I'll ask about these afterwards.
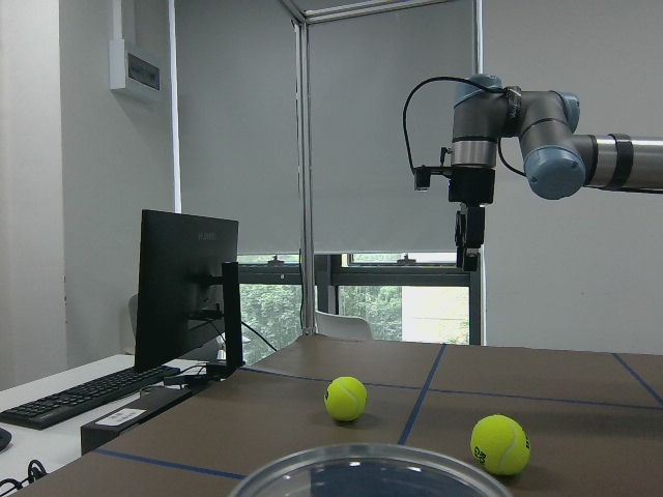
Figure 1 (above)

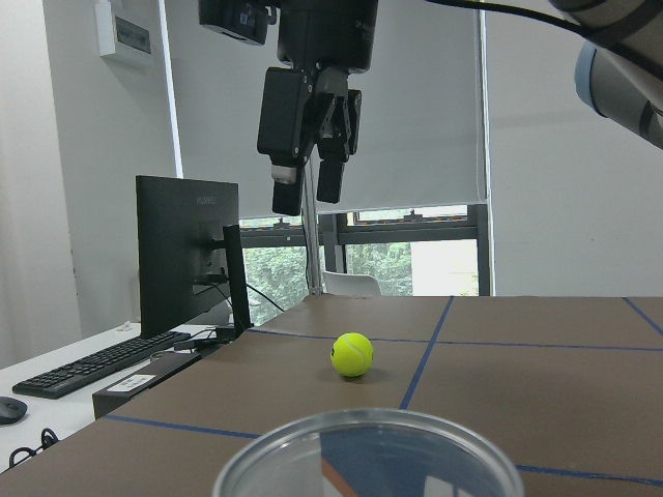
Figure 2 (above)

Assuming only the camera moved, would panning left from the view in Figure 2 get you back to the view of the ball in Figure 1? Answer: Yes.
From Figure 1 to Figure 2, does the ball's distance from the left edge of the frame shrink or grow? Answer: Shrink.
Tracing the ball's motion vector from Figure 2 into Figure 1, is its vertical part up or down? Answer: Down.
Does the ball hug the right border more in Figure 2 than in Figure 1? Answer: No.
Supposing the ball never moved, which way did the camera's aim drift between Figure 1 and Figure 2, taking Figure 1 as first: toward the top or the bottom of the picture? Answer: The bottom.
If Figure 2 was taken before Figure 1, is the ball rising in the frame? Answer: No.
